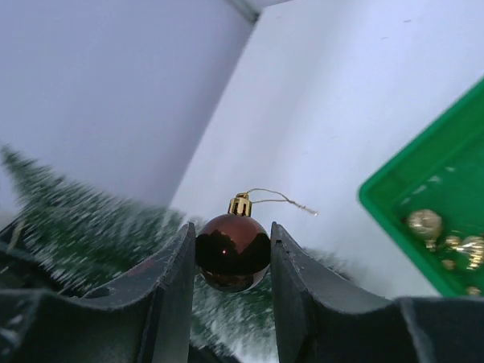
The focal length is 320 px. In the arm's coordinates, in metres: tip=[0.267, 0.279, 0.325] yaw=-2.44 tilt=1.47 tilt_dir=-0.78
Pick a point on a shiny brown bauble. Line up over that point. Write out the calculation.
Shiny brown bauble: pixel (231, 243)
Spot straight below the gripper: (235, 230)
Error right in the image ≈ 0.006 m
Error up in the image ≈ -0.012 m
Image right, in the arm's axes = (cos(yaw), sin(yaw)) = (cos(-2.44), sin(-2.44)) = (-0.764, -0.645)
Image up, in the arm's axes = (-sin(yaw), cos(yaw)) = (0.645, -0.764)
Move = error right × image right + error up × image up = 0.006 × (-0.764, -0.645) + (-0.012) × (0.645, -0.764) = (-0.012, 0.005) m
New position = tip + move = (0.267, 0.279) + (-0.012, 0.005) = (0.255, 0.284) m
Distance to move = √((-0.012)² + 0.005²) = 0.013 m
Lined up already (within 0.02 m)? 0.013 < 0.02, so yes
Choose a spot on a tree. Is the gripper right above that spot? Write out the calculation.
Tree: pixel (87, 235)
Spot straight below the gripper: (235, 230)
Error right in the image ≈ -0.159 m
Error up in the image ≈ 0.040 m
Image right, in the arm's axes = (cos(yaw), sin(yaw)) = (cos(-2.44), sin(-2.44)) = (-0.764, -0.645)
Image up, in the arm's axes = (-sin(yaw), cos(yaw)) = (0.645, -0.764)
Move = error right × image right + error up × image up = -0.159 × (-0.764, -0.645) + 0.040 × (0.645, -0.764) = (0.147, 0.072) m
New position = tip + move = (0.267, 0.279) + (0.147, 0.072) = (0.414, 0.351) m
Distance to move = √(0.147² + 0.072²) = 0.164 m
Lined up (within 0.02 m)? 0.164 ≥ 0.02, so no
